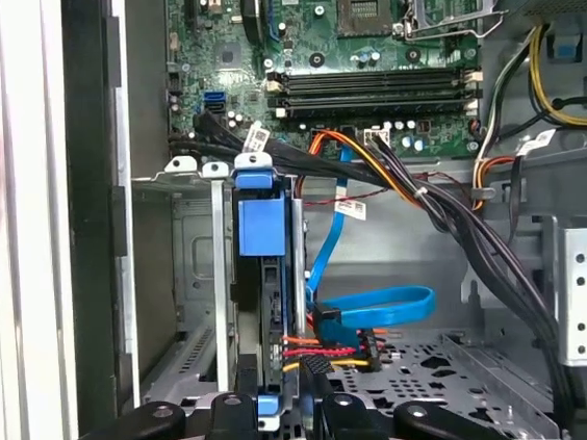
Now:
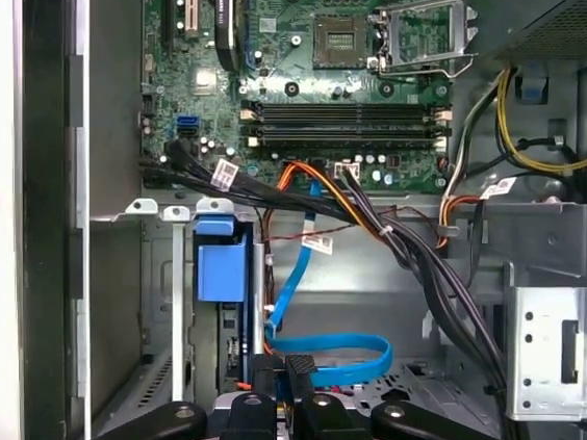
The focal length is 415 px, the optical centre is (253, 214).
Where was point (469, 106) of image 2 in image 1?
[500, 68]
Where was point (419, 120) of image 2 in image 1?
[448, 83]
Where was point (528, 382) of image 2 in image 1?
[582, 326]
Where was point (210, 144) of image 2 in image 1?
[238, 117]
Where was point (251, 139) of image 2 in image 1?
[278, 110]
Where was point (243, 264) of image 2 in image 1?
[283, 218]
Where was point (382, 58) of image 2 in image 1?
[407, 23]
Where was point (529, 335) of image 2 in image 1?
[581, 278]
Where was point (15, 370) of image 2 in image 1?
[54, 351]
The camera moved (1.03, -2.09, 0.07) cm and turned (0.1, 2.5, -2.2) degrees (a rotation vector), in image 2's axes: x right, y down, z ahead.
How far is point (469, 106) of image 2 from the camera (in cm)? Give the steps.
Same point in image 1: (500, 68)
Lens distortion: small
Without the rotation = (500, 68) rotated by (-0.1, -2.5, 2.2) degrees = (481, 81)
Parallax in y = 81 - 106 = -25 px
Pixels from centre = 81 - 214 = -133 px
Depth = (focal length × move down - pixels from centre × move ahead) / parallax = (415 × (-2.09) - (-133) × 0.07) / (-25) = (-867.35 - (-9.31)) / (-25) = -858.04 / (-25) = 34.3 cm
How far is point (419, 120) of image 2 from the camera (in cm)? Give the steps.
Same point in image 1: (448, 83)
Lens distortion: small
Without the rotation = (448, 83) rotated by (-0.1, -2.5, 2.2) degrees = (431, 93)
Parallax in y = 93 - 120 = -27 px
Pixels from centre = 93 - 214 = -121 px
Depth = (focal length × move down - pixels from centre × move ahead) / parallax = (415 × (-2.09) - (-121) × 0.07) / (-27) = (-867.35 - (-8.47)) / (-27) = -858.88 / (-27) = 31.8 cm
